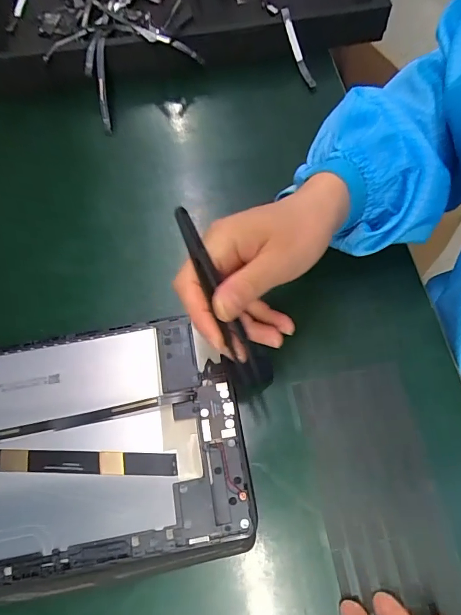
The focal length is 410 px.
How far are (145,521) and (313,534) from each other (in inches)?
4.24

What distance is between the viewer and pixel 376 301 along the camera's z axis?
32.4 cm

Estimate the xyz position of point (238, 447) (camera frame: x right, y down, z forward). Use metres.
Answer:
(0.005, 0.091, 0.256)

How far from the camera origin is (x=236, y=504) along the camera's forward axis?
0.241 meters

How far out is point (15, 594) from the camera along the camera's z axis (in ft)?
0.785

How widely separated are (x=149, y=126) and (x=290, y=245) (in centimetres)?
26.6

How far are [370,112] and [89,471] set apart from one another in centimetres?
30.3

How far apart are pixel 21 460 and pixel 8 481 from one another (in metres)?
0.014

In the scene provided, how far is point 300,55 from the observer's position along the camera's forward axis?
1.432 ft

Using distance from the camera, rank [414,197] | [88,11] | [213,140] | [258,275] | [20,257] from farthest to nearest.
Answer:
1. [88,11]
2. [213,140]
3. [20,257]
4. [414,197]
5. [258,275]

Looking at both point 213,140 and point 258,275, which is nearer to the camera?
point 258,275

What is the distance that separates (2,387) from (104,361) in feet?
0.235

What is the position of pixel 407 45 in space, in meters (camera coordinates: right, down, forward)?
(0.661, -0.968, 1.553)

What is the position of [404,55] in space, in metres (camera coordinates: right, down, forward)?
(0.654, -0.935, 1.560)

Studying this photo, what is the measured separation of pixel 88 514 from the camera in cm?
24.5

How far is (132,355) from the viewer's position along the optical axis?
291 millimetres

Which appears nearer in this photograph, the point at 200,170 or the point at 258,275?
the point at 258,275

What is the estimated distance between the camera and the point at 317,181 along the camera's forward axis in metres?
0.286

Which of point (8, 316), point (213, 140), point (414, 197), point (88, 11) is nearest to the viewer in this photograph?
point (414, 197)

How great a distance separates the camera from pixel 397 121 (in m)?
0.280

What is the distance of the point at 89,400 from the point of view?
10.92 inches

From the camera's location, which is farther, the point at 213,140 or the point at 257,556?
the point at 213,140

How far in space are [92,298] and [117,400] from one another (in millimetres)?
105
